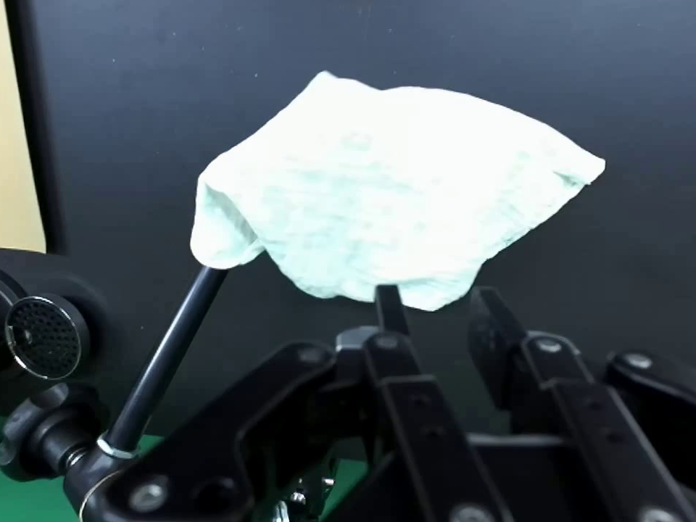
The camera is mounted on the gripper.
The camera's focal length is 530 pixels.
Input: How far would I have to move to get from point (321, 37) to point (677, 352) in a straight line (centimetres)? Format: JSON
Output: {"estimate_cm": 39.7}
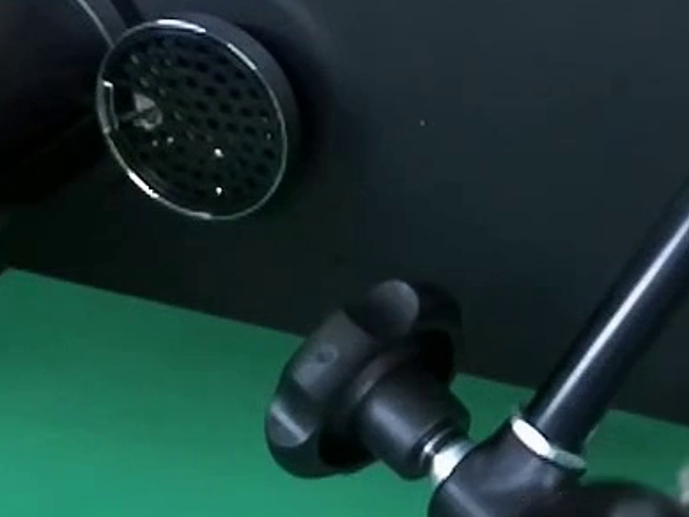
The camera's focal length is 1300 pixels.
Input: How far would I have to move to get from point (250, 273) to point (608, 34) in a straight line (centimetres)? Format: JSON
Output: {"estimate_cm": 22.2}
